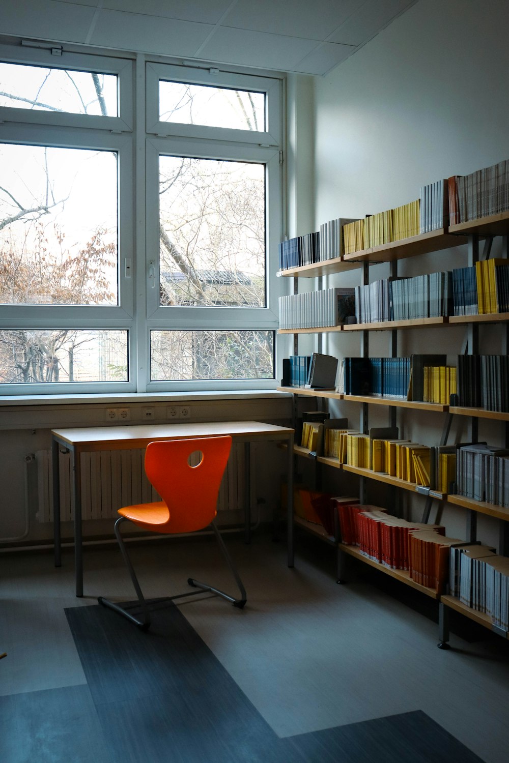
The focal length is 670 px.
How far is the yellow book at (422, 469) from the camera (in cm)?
311.9
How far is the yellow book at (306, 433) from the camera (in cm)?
426.2
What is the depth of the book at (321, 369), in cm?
411.3
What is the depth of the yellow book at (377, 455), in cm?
349.8
